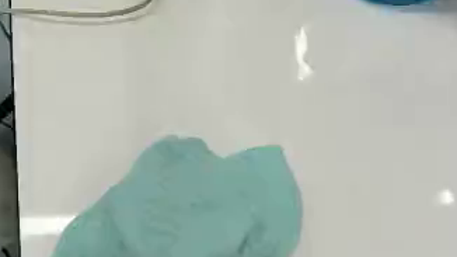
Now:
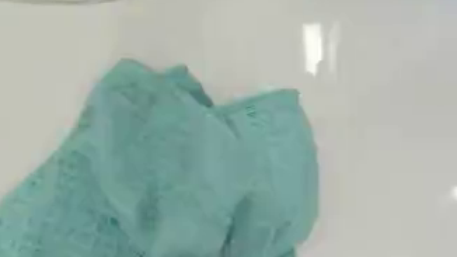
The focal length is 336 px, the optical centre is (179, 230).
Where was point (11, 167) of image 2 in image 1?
[55, 136]
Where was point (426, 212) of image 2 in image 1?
[344, 165]
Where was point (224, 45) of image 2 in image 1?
[202, 52]
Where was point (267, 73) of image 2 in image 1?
[231, 71]
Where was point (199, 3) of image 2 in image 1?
[184, 24]
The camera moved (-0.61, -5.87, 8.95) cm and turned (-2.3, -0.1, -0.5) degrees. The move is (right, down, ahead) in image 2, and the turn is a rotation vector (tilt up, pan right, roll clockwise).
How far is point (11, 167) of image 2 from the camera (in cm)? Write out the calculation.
Match in image 1: (55, 136)
Lens distortion: small
With the camera's turn undone = (55, 136) rotated by (2.3, 0.1, 0.5) degrees = (55, 120)
Disparity in y = 120 - 167 = -47 px
Pixels from centre = 120 - 230 = -110 px
Depth = (focal length * move down - pixels from centre * move ahead) / disparity = (336 * (-5.87) - (-110) * 8.95) / (-47) = (-1972.32 - (-984.5)) / (-47) = -987.82 / (-47) = 21.0 cm
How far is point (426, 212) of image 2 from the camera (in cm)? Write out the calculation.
Match in image 1: (344, 165)
Lens distortion: small
With the camera's turn undone = (344, 165) rotated by (2.3, 0.1, 0.5) degrees = (347, 152)
Disparity in x = 347 - 426 = -79 px
Pixels from centre = 347 - 179 = 168 px
Depth = (focal length * move right - pixels from centre * move ahead) / disparity = (336 * (-0.61) - 168 * 8.95) / (-79) = (-204.96 - 1503.6) / (-79) = -1708.56 / (-79) = 21.6 cm
